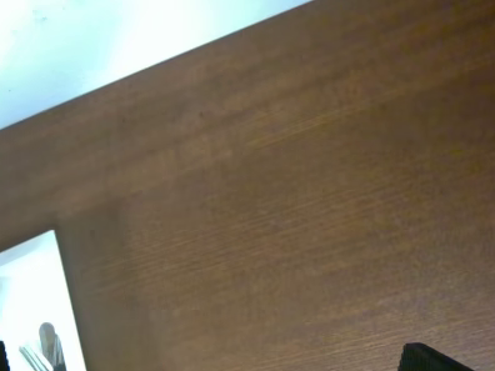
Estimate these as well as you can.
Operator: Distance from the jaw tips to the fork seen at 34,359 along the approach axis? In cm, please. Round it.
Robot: 24
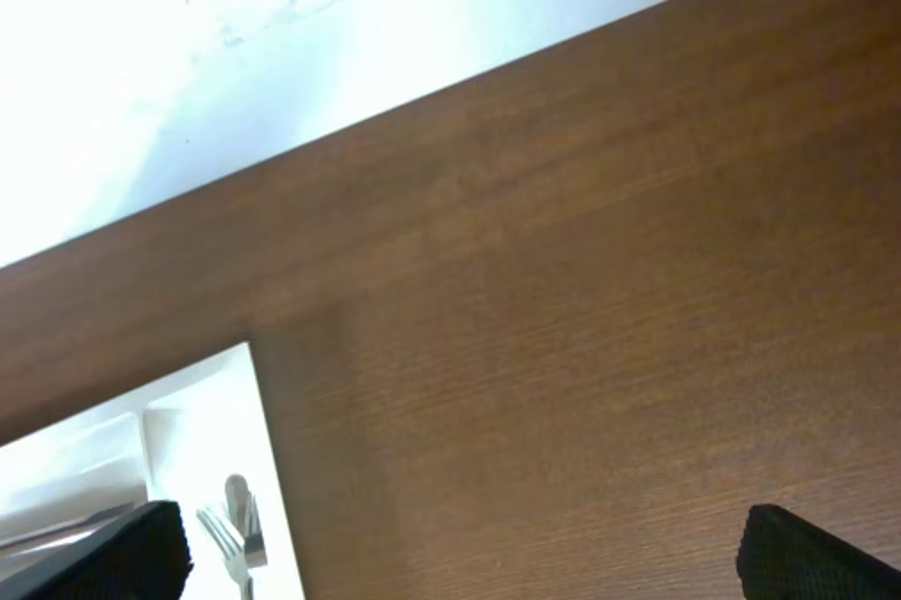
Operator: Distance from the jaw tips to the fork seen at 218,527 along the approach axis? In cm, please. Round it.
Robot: 24
